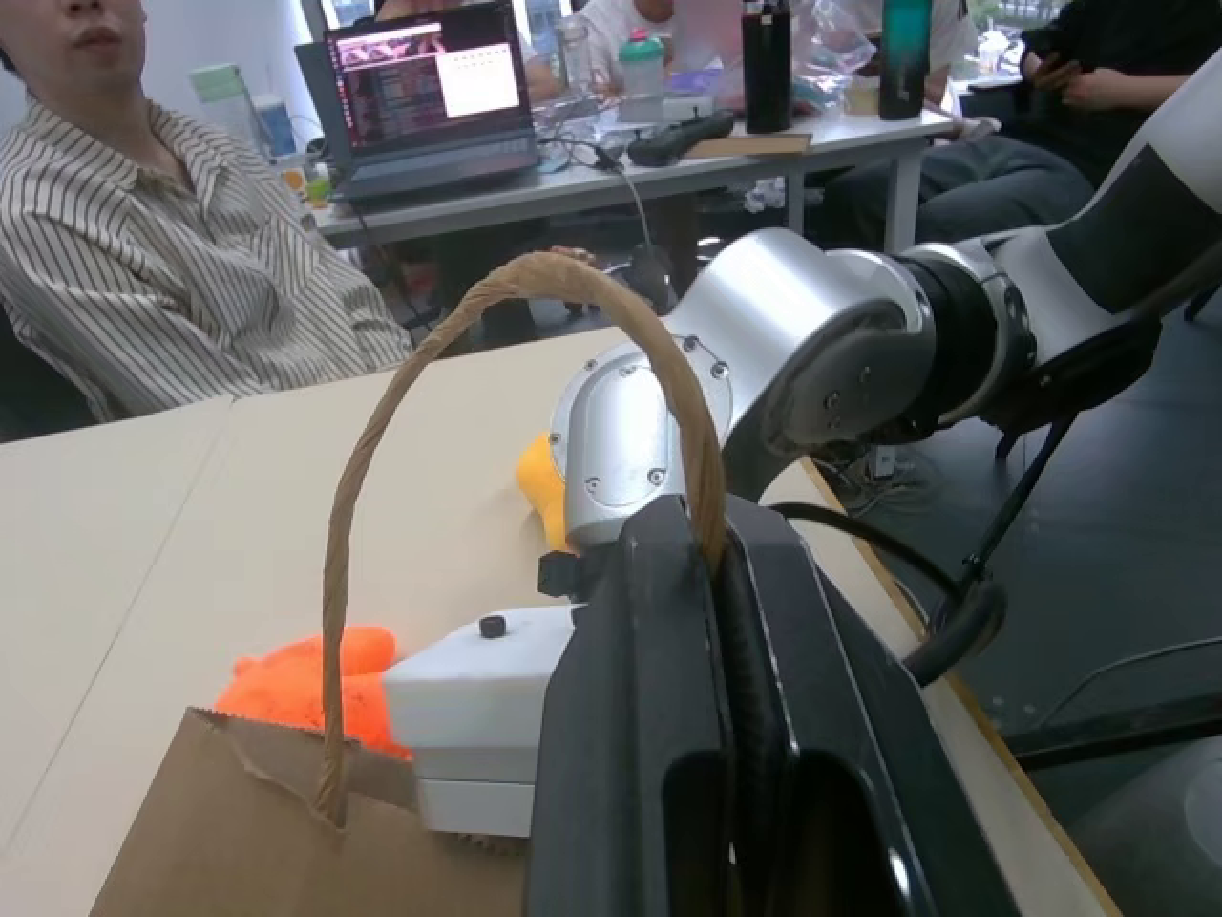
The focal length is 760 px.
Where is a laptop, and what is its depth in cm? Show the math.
Position in the image: (422, 104)
Endpoints: (321, 120), (524, 82)
Apparent span = sqrt((524 - 321)^2 + (120 - 82)^2) = 207 px
Actual span: about 36.2 cm
Depth = focal length * actual span / apparent span = 760 * 36.2 / 207 = 132.9 cm
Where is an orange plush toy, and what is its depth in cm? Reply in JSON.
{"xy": [273, 688], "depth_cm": 33.0}
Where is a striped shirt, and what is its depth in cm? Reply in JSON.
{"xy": [163, 295], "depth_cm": 83.7}
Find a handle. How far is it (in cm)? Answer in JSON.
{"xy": [701, 449], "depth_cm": 8.3}
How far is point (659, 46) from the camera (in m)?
1.319
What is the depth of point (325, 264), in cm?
107.3
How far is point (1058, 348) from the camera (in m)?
0.264
